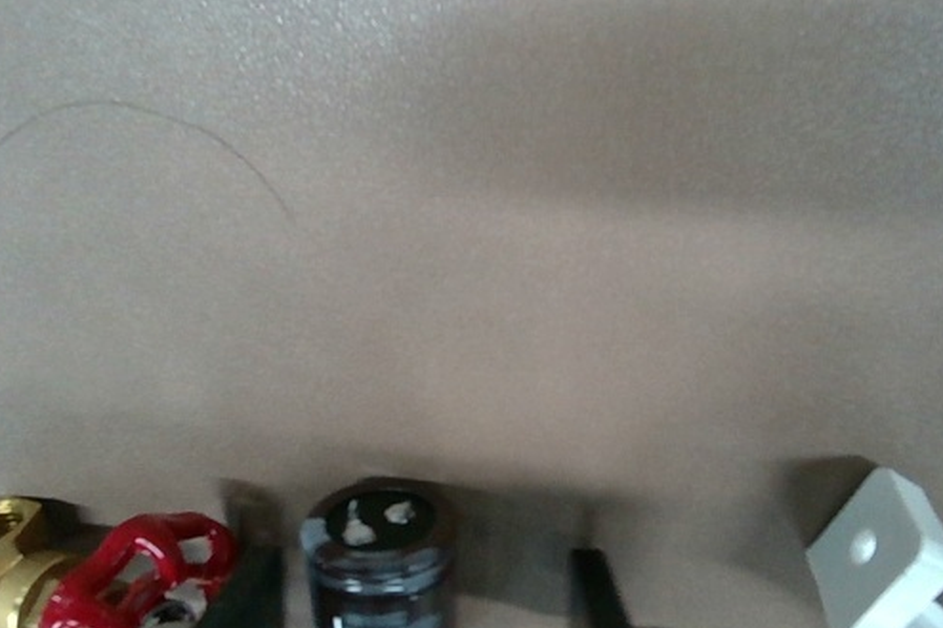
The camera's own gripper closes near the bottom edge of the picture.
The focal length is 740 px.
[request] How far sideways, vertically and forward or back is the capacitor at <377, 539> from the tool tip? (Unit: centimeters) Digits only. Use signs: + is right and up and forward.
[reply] -0.7, +2.5, -2.4
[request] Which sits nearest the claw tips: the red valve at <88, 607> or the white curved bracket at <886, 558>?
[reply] red valve
